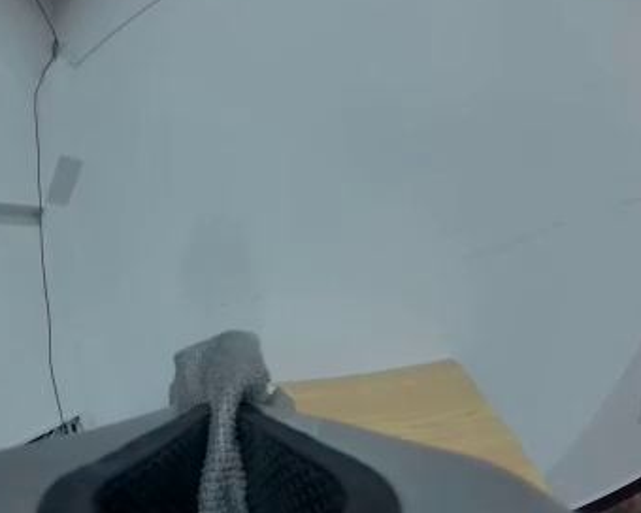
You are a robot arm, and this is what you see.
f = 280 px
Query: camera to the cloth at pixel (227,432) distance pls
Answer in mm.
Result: about 88 mm
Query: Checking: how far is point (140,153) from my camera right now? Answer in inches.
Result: about 29.6 in
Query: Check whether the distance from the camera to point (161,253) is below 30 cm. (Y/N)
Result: N
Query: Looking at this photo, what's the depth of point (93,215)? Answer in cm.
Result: about 78.0 cm
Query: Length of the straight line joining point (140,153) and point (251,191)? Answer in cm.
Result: about 41.9 cm
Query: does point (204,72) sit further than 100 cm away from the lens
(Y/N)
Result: N
